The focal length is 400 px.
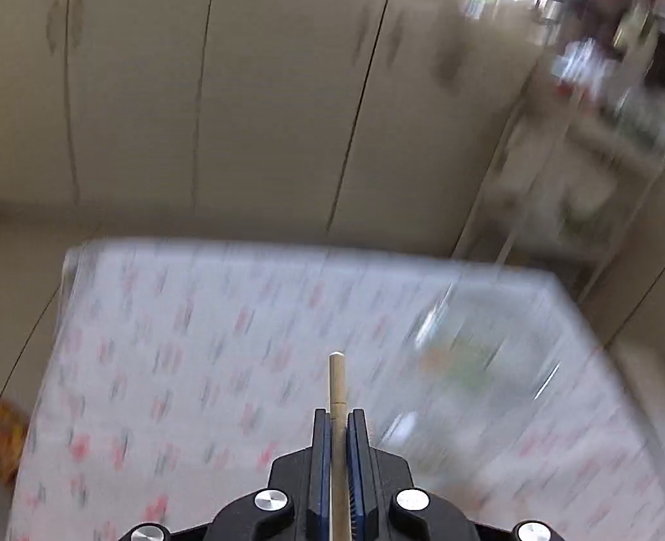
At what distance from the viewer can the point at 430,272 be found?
0.425m

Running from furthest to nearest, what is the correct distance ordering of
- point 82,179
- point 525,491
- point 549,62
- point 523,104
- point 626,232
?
point 82,179 → point 626,232 → point 523,104 → point 549,62 → point 525,491

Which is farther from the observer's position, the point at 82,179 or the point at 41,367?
the point at 82,179

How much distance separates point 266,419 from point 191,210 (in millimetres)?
906

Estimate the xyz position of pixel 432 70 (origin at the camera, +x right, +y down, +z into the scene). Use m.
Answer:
(0.225, -0.464, 0.813)

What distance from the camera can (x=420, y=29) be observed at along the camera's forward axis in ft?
2.474

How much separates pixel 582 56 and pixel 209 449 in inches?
38.59

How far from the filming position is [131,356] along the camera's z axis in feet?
0.867

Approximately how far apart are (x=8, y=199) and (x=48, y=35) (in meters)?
0.554

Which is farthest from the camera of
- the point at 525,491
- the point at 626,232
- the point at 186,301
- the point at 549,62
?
the point at 626,232

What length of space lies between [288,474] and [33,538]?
20.0 cm

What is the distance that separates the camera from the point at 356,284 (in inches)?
15.17

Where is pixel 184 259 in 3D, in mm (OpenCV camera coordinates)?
(-139, -12, 358)

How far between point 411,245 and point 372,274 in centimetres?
75.3

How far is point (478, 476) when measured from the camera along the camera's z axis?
248 mm

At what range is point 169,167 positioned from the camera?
958 millimetres

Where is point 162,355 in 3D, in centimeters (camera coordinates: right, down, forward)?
(-12.7, 6.0, 27.3)

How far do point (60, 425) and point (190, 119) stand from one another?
840 millimetres

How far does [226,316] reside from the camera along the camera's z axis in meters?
0.317

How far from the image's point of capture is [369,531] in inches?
2.63

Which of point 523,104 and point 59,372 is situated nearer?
point 59,372

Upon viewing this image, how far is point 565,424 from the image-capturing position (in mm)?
298

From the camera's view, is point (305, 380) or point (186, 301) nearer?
point (305, 380)
